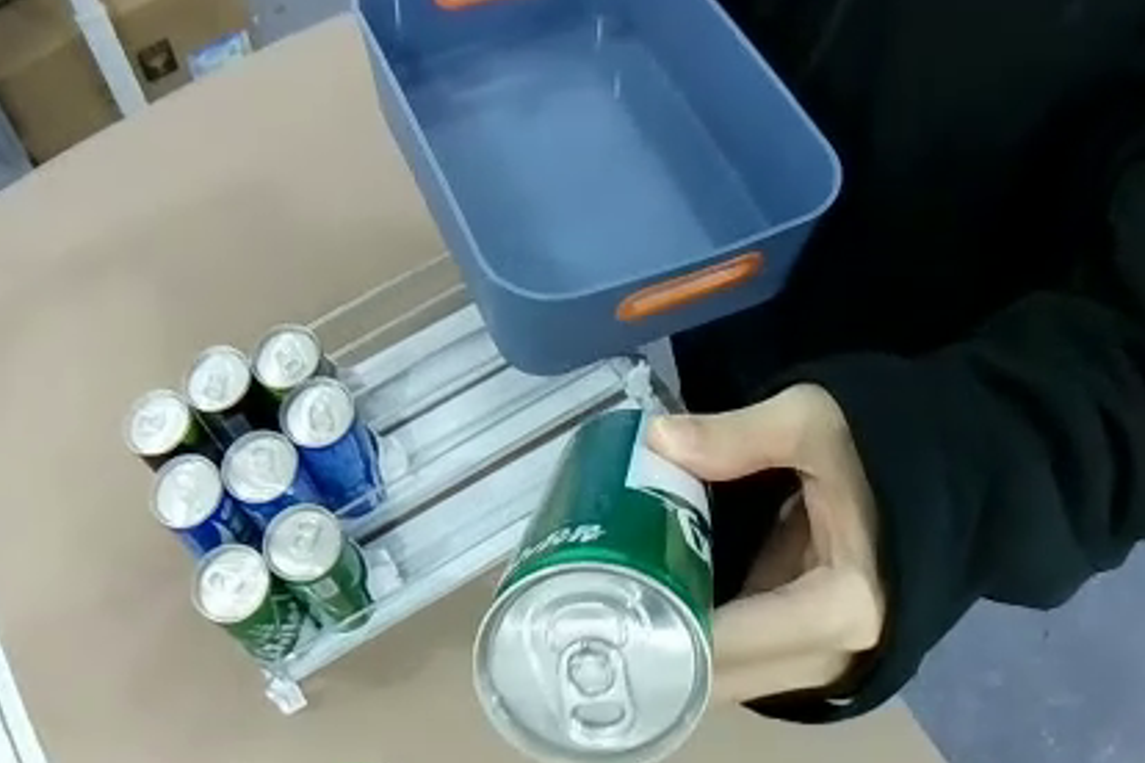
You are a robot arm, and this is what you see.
(1) If the picture were flipped upside down, would the blue can @ <336, 443> be below the green can @ <319, 565>?
Solution: yes
(2) If this image were a map with north pointing down, which of the blue can @ <336, 443> or the green can @ <319, 565> would lie further north?
Solution: the green can
